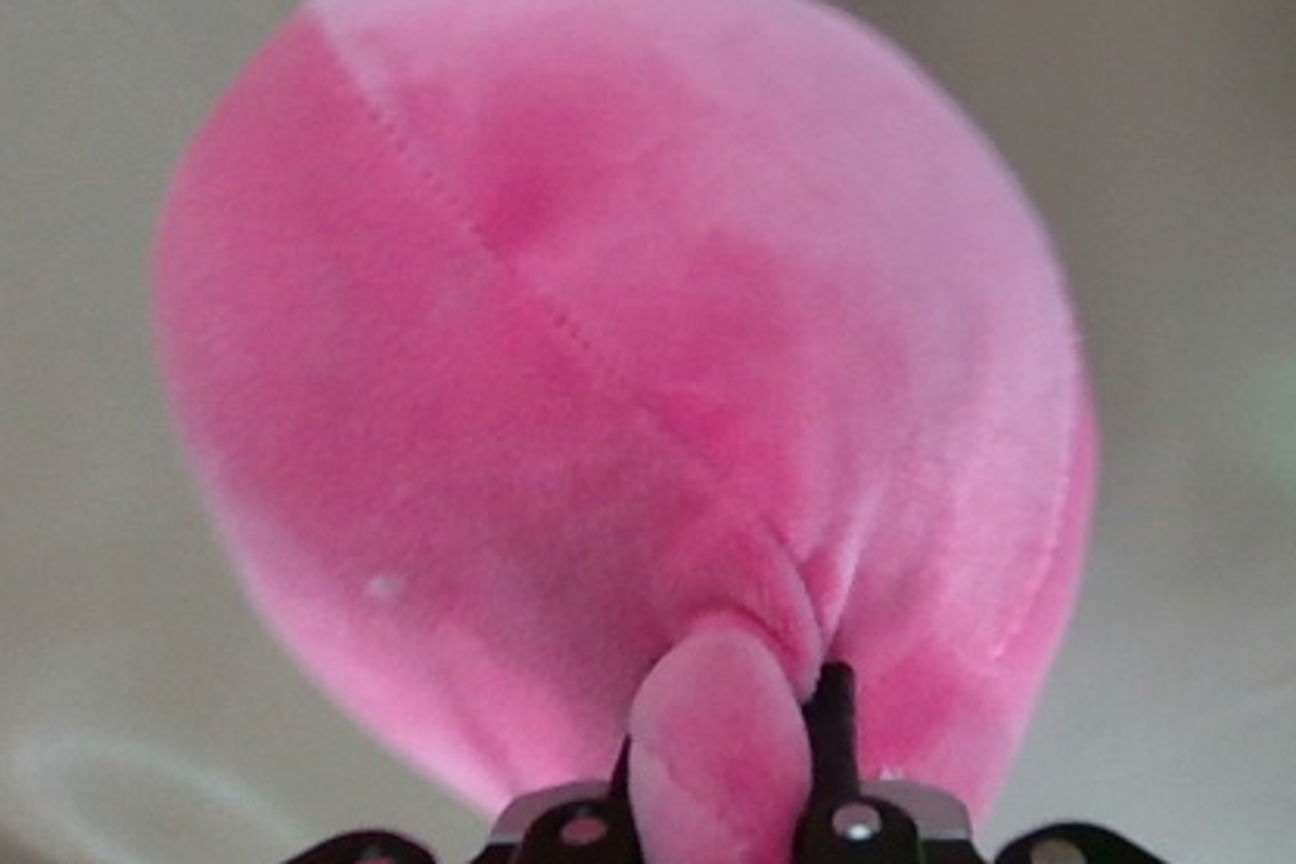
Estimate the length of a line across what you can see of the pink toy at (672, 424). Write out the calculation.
True size ≈ 18.3 cm
Edges: (252, 62), (1020, 723)
Size in pixels = √((1020 - 252)² + (723 - 62)²) = 1013 px
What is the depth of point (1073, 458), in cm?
21.7
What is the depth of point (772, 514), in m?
0.20
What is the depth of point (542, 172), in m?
0.21
